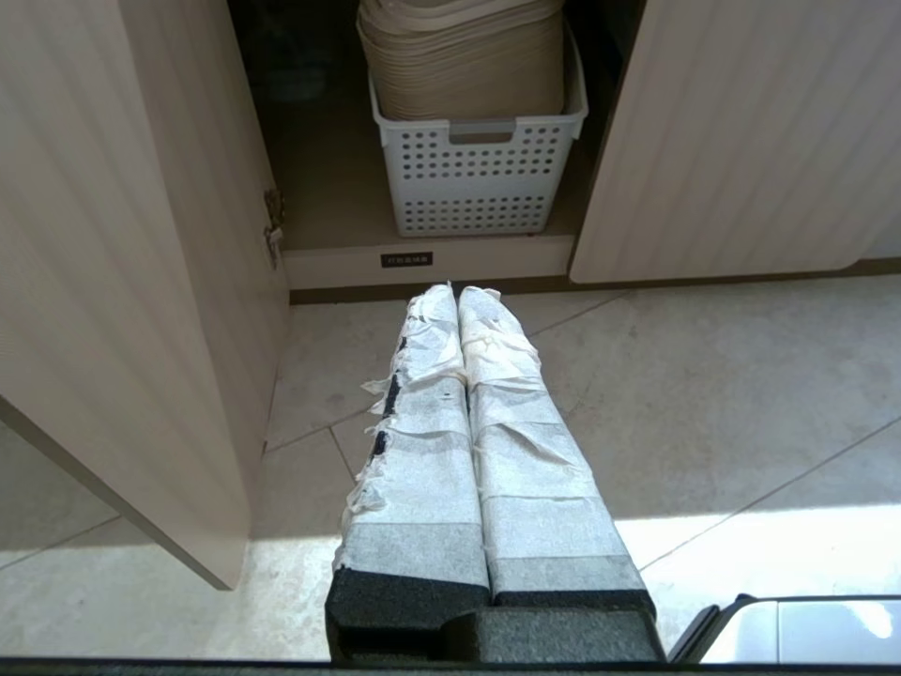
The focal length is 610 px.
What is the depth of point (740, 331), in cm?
87.4
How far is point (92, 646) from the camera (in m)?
0.67
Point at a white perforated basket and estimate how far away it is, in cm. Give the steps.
Position in the image: (473, 170)
Opposite edges: (387, 166), (581, 125)
Size in the image = √((581 - 387)² + (166 - 125)²) = 198 px
True size ≈ 24.3 cm
Depth = focal length × true size / size in the image = 610 × 24.3 / 198 = 74.9 cm
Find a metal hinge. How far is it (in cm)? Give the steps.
Position in the image: (273, 198)
Opposite edges: (272, 266), (274, 189)
Size in the image = √((274 - 272)² + (266 - 189)²) = 77 px
True size ≈ 10.0 cm
Depth = focal length × true size / size in the image = 610 × 10.0 / 77 = 79.2 cm
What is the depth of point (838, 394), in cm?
80.9
